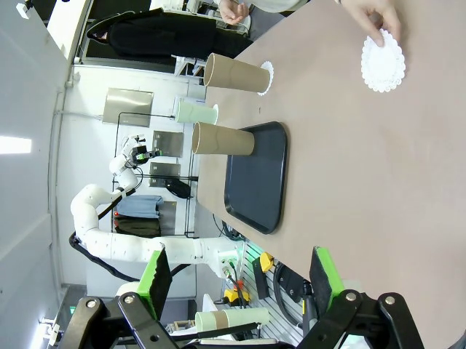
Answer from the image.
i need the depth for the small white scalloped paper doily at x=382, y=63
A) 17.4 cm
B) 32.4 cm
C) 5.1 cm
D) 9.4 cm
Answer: B)
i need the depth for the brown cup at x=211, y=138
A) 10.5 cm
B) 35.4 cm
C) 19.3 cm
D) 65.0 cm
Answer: D)
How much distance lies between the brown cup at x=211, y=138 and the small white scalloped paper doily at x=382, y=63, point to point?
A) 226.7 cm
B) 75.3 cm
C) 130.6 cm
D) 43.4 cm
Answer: D)
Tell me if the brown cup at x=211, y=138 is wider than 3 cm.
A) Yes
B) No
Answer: A)
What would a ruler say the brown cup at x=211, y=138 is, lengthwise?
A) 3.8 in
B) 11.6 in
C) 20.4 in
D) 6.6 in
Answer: D)
